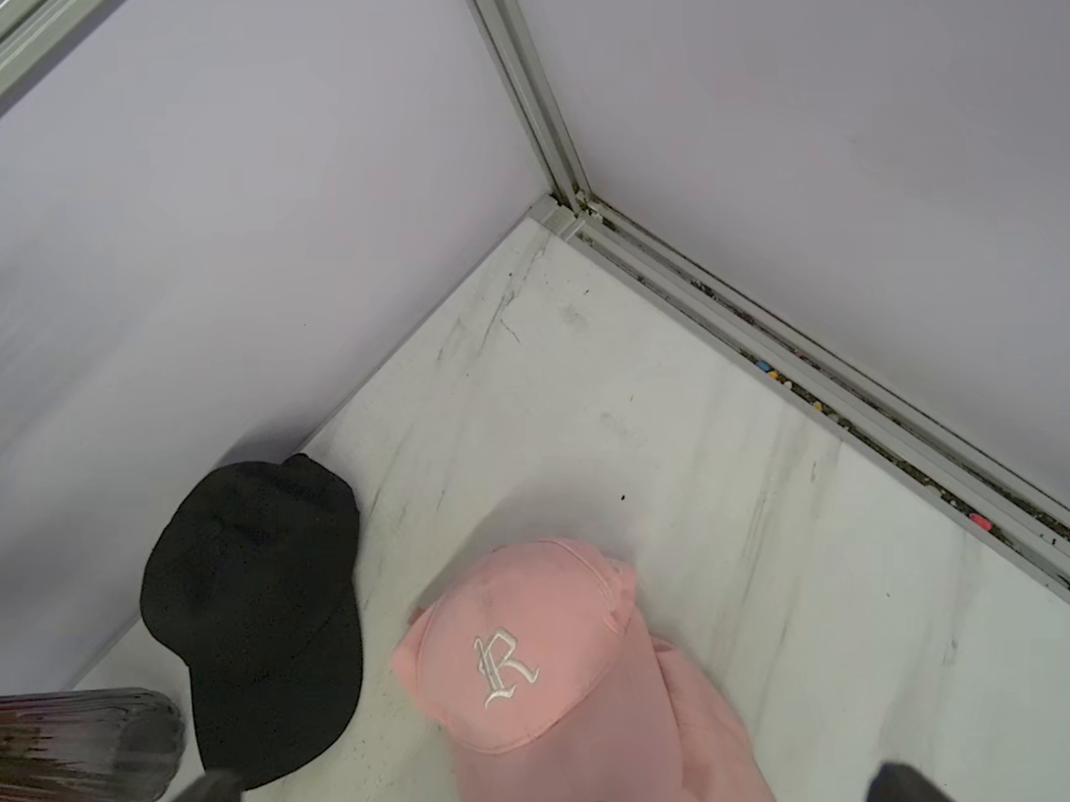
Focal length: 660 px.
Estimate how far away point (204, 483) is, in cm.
59.6
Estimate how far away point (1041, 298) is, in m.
0.342
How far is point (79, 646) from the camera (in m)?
0.688
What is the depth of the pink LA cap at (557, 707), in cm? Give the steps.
Real size ≈ 15.6 cm
Edges: (452, 750), (658, 666)
Size in pixels = √((658 − 452)² + (750 − 666)²) = 222 px
Depth = focal length × real size ÷ size in pixels = 660 × 15.6 ÷ 222 = 46.4 cm
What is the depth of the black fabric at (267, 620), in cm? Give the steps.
Real size ≈ 17.5 cm
Edges: (146, 623), (358, 619)
Size in pixels = √((358 − 146)² + (623 − 619)²) = 212 px
Depth = focal length × real size ÷ size in pixels = 660 × 17.5 ÷ 212 = 54.5 cm
